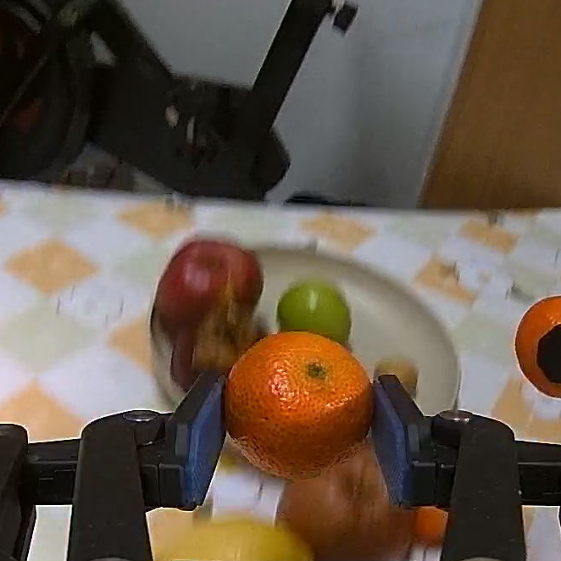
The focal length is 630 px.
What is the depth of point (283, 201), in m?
1.363
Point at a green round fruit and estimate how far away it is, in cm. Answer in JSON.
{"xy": [314, 309], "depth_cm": 34.5}
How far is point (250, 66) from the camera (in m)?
1.252
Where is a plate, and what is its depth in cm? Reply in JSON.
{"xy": [419, 335], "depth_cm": 39.2}
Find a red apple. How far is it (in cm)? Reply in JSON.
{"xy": [211, 279], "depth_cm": 33.5}
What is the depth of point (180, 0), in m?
1.208
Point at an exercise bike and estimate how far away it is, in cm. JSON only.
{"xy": [139, 37], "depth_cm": 99.7}
